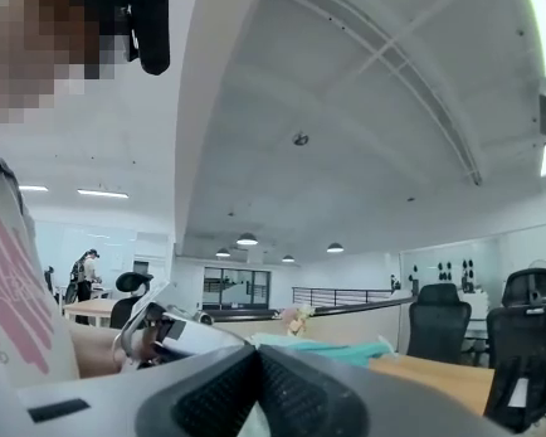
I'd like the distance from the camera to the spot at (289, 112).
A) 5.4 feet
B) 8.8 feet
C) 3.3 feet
B) 8.8 feet
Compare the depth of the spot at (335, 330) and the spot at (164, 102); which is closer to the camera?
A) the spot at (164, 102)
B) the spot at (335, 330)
B) the spot at (335, 330)
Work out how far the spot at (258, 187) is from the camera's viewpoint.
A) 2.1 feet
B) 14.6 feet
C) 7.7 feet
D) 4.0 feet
B) 14.6 feet
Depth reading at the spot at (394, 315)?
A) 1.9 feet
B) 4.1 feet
B) 4.1 feet
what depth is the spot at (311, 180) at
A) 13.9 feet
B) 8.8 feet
A) 13.9 feet
